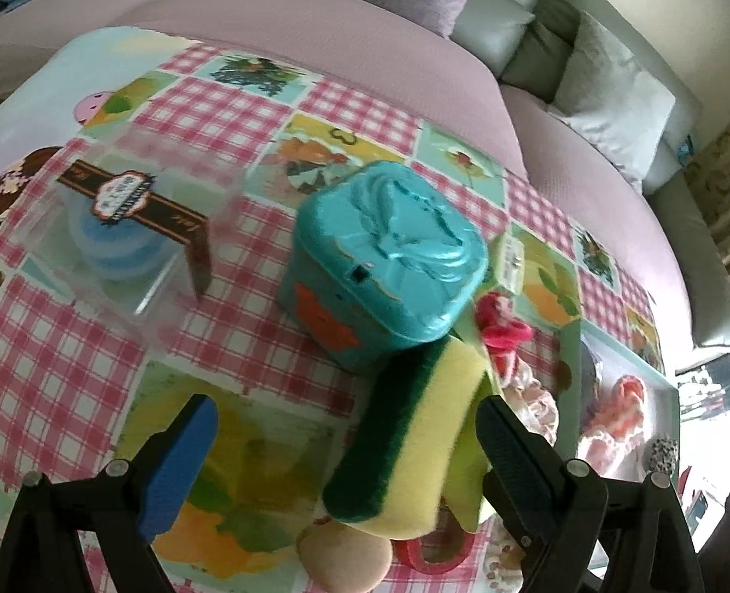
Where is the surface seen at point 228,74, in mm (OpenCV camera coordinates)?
(-136, -231, 270)

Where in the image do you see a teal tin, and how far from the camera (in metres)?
[385,258], 0.131 metres

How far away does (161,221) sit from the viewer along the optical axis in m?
0.12

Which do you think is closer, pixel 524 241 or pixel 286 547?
pixel 286 547

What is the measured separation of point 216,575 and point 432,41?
839 mm

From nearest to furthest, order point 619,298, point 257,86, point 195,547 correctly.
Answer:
1. point 195,547
2. point 257,86
3. point 619,298

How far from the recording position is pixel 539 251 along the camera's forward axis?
1.092ft

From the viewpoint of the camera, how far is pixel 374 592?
0.463ft

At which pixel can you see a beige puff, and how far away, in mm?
(346, 559), 132 mm

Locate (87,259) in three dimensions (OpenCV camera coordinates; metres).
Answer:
(-0.118, -0.017, 0.107)

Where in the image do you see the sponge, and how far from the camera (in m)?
(401,439), 0.123 m

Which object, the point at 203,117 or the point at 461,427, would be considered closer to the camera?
the point at 461,427

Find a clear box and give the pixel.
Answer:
(128,236)

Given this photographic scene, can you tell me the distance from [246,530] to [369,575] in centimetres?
7.0

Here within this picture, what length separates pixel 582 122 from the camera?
632 mm

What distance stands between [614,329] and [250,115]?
0.48 m

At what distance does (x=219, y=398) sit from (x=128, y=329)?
67 millimetres

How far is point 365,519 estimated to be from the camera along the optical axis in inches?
4.20

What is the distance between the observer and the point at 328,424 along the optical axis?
0.18 metres

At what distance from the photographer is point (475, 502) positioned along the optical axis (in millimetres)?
137

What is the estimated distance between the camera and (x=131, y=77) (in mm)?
223
